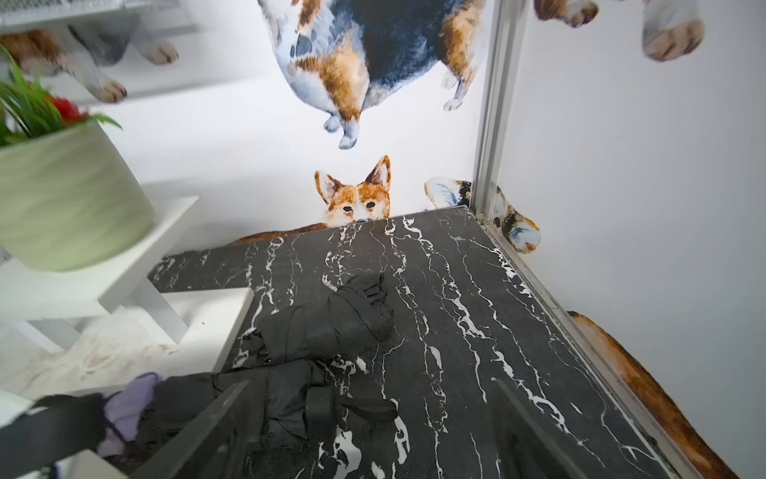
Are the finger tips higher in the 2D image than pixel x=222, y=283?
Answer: No
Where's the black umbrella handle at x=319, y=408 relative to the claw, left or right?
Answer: Left
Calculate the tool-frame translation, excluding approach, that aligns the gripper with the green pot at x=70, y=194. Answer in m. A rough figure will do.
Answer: 0.23 m left, then 0.03 m up
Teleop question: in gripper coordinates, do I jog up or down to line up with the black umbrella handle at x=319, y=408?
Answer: Down
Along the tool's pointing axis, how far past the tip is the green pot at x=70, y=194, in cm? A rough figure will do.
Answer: 13 cm
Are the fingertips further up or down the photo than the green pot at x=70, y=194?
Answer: Down
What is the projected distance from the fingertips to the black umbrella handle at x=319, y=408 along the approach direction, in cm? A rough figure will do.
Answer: 9 cm
